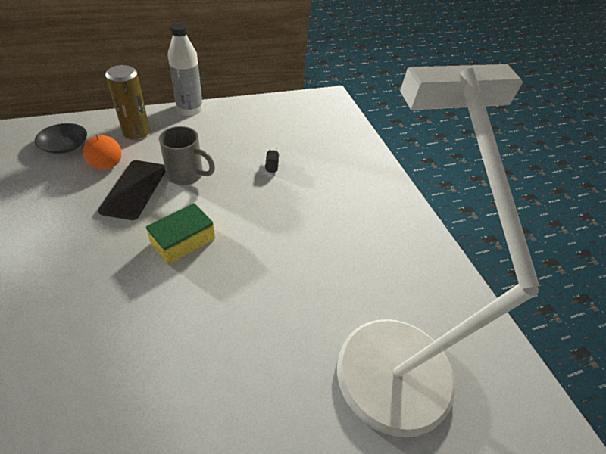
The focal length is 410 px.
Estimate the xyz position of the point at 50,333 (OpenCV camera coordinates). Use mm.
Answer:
(-332, 140, 544)

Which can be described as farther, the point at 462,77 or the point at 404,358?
the point at 404,358

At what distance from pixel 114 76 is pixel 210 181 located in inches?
9.63

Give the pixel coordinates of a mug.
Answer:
(183, 159)

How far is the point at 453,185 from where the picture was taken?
2.055 metres

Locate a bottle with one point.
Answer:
[184, 72]

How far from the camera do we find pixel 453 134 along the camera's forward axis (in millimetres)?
2357

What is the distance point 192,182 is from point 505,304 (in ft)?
1.929

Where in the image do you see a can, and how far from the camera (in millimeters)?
(128, 101), 758 millimeters

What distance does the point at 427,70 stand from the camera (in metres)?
0.324

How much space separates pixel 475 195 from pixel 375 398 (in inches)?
68.12

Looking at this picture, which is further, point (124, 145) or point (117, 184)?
point (124, 145)

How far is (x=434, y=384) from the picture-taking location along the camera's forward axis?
0.521 metres

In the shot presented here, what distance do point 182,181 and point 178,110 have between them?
234 mm

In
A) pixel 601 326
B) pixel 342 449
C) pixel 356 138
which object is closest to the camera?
pixel 342 449

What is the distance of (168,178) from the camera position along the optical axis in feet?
2.477

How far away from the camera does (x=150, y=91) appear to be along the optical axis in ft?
3.937

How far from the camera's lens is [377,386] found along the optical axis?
1.685 feet

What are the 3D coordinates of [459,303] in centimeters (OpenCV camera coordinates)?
(23.7, 11.6, 62.7)

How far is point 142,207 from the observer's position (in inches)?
27.45

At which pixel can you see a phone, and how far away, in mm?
[132,190], 720 mm
